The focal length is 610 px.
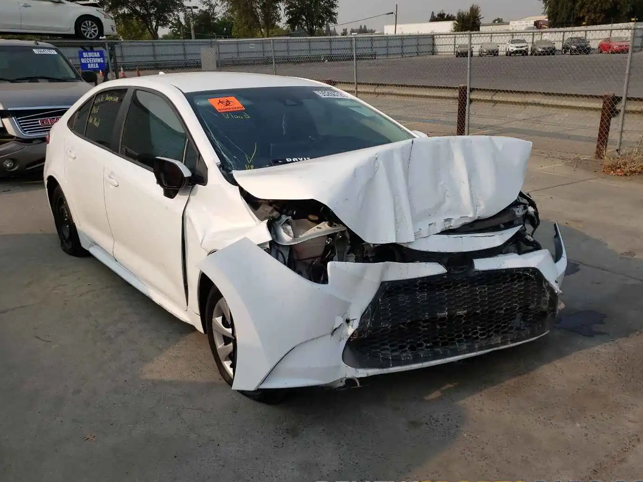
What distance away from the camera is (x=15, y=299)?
483 centimetres

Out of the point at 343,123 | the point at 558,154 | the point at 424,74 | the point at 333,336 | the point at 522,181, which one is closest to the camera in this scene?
the point at 333,336

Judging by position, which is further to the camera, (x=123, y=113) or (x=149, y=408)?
(x=123, y=113)

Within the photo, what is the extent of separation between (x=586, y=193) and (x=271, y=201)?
542cm

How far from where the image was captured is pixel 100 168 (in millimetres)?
4600

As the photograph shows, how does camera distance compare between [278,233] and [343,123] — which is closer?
[278,233]

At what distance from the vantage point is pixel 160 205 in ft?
12.4

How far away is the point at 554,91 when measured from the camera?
16736 millimetres

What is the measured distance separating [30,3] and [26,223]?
12.2 metres

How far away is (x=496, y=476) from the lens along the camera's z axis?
8.98 ft

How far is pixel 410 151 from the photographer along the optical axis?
3.30 meters

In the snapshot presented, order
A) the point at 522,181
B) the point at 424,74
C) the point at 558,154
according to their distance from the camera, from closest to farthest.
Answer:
1. the point at 522,181
2. the point at 558,154
3. the point at 424,74

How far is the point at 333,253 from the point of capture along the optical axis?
10.2 feet

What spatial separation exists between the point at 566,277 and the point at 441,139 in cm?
210

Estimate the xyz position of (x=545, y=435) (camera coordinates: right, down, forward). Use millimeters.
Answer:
(1102, 959, 3007)

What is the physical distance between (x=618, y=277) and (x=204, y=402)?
3406 mm

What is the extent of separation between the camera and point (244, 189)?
328 cm

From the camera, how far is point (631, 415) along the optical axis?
3.14m

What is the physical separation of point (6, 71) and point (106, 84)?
17.9 feet

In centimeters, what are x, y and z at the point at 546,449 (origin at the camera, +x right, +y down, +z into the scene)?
(107, 99, 290)

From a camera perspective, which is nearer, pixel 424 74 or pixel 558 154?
pixel 558 154

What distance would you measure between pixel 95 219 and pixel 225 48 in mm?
15128

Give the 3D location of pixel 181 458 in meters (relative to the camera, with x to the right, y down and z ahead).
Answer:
(-0.67, 1.04, 2.93)
